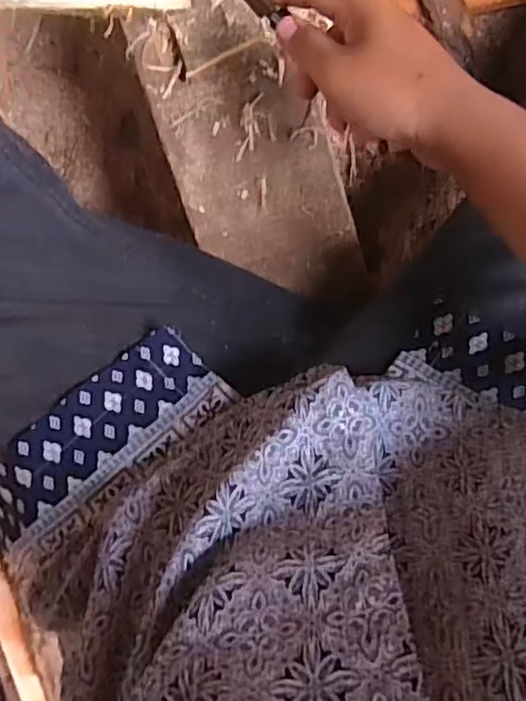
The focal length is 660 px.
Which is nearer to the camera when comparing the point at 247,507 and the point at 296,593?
the point at 296,593

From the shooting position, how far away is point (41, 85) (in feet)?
1.97

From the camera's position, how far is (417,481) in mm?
359

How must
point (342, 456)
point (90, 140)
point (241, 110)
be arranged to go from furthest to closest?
point (90, 140)
point (241, 110)
point (342, 456)

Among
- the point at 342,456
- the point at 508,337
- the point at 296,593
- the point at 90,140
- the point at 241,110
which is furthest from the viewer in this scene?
the point at 90,140

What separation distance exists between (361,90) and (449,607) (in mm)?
246

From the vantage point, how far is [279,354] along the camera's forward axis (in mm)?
449

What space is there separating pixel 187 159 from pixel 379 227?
7.83 inches

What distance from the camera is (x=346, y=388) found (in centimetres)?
36.5

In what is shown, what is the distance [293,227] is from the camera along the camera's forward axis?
0.48 m

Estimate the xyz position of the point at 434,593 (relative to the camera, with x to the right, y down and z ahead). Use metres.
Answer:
(0.074, 0.102, 0.300)

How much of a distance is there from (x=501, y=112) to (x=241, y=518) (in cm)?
24.0

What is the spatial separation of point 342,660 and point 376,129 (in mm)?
244

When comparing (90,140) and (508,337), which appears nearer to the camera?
(508,337)

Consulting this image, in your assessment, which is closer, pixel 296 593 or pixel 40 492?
pixel 296 593

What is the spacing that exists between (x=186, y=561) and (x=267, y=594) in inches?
1.94

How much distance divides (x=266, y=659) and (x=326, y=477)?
0.305 ft

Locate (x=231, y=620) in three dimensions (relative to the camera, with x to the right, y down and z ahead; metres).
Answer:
(-0.014, 0.115, 0.306)

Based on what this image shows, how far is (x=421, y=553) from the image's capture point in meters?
0.32

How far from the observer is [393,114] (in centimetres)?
32.2

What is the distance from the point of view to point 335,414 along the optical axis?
0.36 meters

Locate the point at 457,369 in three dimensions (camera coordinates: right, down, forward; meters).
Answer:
(0.118, 0.010, 0.401)

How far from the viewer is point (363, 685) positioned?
26.5cm
